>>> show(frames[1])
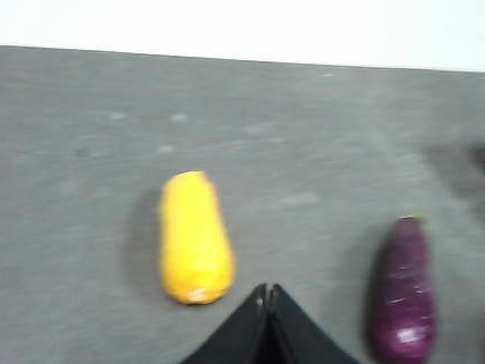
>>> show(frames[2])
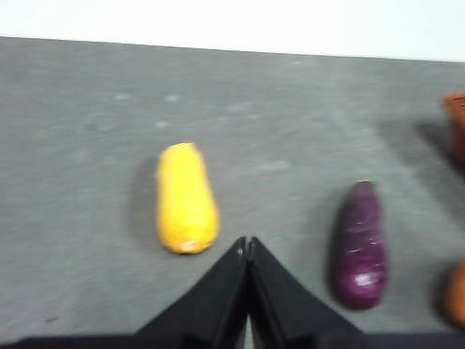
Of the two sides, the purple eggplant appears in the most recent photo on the right.
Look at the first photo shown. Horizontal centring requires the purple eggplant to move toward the left.
